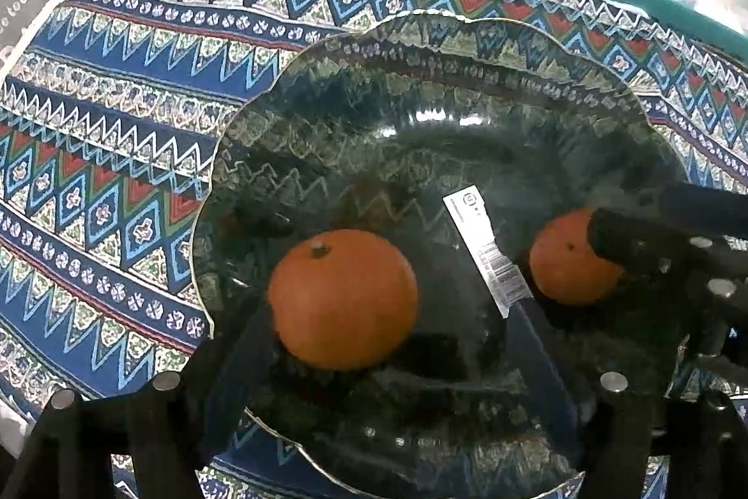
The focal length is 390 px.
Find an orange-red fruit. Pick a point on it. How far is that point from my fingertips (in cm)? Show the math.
Where the fingertips would meet: pixel (387, 300), depth ≈ 13.1 cm
Orange-red fruit: pixel (343, 296), depth ≈ 14.3 cm
Ahead = object depth − fingertip depth = 14.3 − 13.1 = 1.2 cm
Right of the fingertips ≈ -1.7 cm
Down from the fingertips ≈ 0.2 cm
Straight-line distance = √(ahead² + right² + down²) = √(1.2² + (-1.7)² + 0.2²) = 2.1 cm
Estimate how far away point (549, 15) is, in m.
0.263
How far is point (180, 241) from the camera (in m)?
0.206
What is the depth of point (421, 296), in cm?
19.8
